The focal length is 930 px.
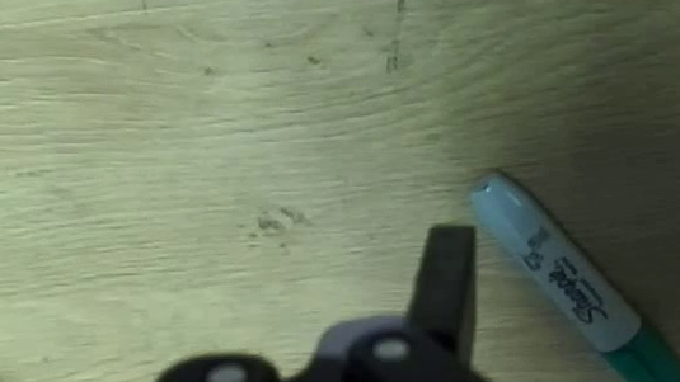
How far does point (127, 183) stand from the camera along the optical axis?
356 mm

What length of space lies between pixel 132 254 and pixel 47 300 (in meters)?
0.040

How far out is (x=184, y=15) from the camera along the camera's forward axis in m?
0.323

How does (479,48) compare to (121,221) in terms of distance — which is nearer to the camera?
(479,48)

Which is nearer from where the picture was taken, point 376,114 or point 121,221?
point 376,114

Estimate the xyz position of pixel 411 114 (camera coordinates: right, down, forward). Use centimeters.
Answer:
(2.5, -2.7, 33.0)

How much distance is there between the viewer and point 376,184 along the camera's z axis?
0.344 metres

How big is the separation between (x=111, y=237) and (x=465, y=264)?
24.8 centimetres

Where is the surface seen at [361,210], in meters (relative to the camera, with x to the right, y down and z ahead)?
(0.009, 0.007, 0.350)

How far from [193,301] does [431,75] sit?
131 millimetres

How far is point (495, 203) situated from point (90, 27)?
0.482 feet

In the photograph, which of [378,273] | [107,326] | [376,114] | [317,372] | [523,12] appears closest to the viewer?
[317,372]

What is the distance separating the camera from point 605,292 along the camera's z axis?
347 millimetres

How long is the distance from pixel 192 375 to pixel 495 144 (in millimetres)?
232

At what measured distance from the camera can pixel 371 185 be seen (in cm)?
34.5

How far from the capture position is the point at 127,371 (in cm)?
39.6

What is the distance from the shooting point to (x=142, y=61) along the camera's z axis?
333 millimetres

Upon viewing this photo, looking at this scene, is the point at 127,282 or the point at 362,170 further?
the point at 127,282

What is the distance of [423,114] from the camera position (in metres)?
0.329

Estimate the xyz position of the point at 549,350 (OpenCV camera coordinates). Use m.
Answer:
(0.085, 0.065, 0.371)

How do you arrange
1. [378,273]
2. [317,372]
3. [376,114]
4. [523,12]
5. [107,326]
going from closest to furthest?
[317,372] → [523,12] → [376,114] → [378,273] → [107,326]

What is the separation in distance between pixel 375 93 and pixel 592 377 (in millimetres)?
152

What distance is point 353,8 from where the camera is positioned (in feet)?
1.031
